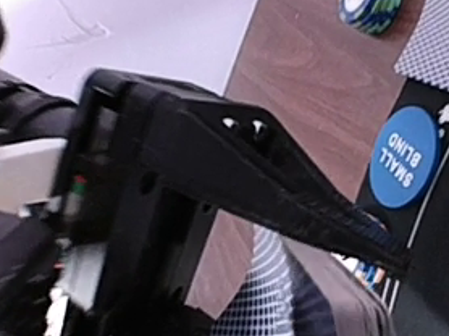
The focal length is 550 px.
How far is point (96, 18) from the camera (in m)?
0.524
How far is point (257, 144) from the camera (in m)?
0.173
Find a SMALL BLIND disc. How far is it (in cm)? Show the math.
Pixel: (406, 159)
Endpoints: (388, 207), (421, 109)
Size in the image = √((421 - 388)² + (207 - 109)²) = 103 px
True size ≈ 4.8 cm
Depth = focal length · true size / size in the image = 550 · 4.8 / 103 = 25.6 cm
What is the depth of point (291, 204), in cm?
14.1
